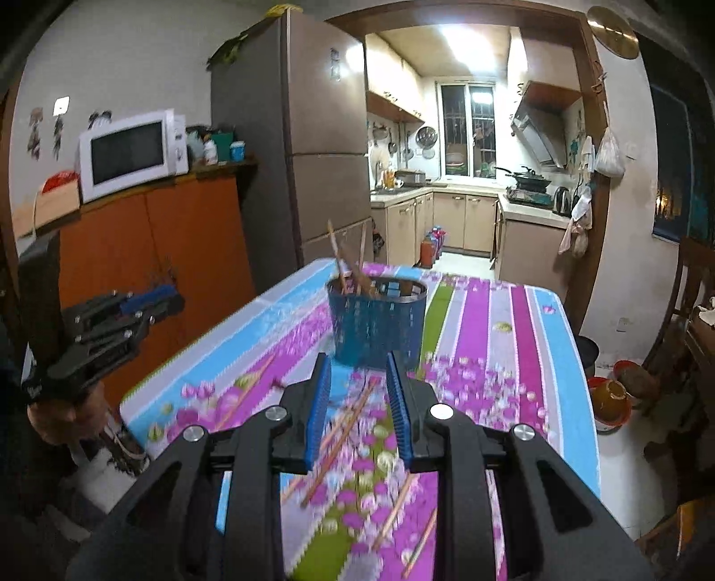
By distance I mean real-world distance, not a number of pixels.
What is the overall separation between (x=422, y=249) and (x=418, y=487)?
2696 mm

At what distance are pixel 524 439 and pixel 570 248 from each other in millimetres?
1663

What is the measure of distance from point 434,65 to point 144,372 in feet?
12.196

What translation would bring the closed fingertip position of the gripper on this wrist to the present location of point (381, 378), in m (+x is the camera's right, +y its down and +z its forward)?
(0.035, 0.098, 0.299)

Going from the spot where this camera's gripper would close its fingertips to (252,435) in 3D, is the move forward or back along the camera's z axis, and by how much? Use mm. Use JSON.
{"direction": "back", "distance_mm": 62}

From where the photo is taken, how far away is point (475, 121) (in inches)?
111.59

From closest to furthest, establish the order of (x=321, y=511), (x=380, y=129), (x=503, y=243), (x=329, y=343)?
(x=321, y=511) < (x=329, y=343) < (x=503, y=243) < (x=380, y=129)

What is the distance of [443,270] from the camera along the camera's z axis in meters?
2.791

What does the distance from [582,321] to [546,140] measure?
1.430 m

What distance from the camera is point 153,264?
29.22 inches

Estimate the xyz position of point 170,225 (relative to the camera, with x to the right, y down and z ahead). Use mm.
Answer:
(-665, -247, 774)

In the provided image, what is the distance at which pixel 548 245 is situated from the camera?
1397mm

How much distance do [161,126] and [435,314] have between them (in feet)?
3.338

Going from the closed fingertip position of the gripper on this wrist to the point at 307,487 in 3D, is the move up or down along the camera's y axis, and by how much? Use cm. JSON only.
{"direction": "down", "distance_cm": 19.1}

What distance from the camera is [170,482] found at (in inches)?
1.85

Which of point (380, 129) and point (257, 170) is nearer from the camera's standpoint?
point (257, 170)

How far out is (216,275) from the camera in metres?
1.006

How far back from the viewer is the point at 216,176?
896 mm

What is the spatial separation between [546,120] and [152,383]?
105.76 inches

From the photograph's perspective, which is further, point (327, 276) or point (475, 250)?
point (475, 250)

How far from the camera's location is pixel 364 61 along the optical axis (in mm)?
1497

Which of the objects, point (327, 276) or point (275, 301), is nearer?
point (275, 301)

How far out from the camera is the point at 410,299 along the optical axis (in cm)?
36.9

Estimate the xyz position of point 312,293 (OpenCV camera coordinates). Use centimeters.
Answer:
(-12.5, -0.5, 71.7)

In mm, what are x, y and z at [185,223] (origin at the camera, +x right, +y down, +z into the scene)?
(-634, -261, 827)

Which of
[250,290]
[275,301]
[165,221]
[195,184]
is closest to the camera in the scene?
[275,301]

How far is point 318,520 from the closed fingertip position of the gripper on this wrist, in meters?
0.235
